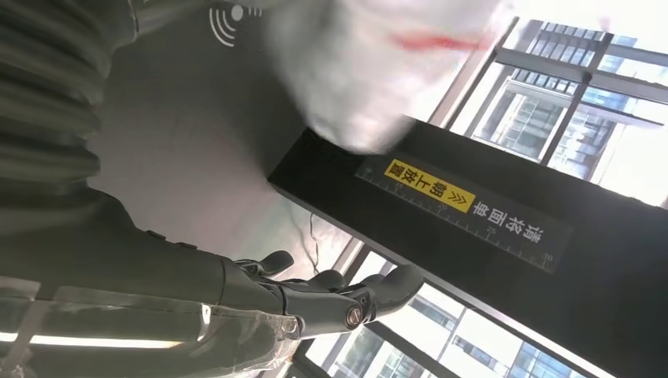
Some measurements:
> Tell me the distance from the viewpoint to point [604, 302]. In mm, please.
196 mm
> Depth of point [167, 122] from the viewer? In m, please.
0.207 m
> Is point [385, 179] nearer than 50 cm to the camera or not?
yes
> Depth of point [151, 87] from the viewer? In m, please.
0.190 m
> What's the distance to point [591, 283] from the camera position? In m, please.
0.202 m
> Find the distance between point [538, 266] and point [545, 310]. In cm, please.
2.7 cm
